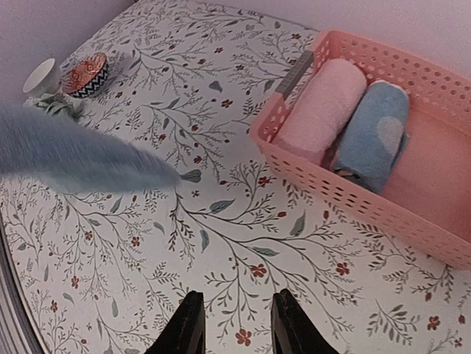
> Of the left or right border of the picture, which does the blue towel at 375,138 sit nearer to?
right
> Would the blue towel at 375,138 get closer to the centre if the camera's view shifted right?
yes
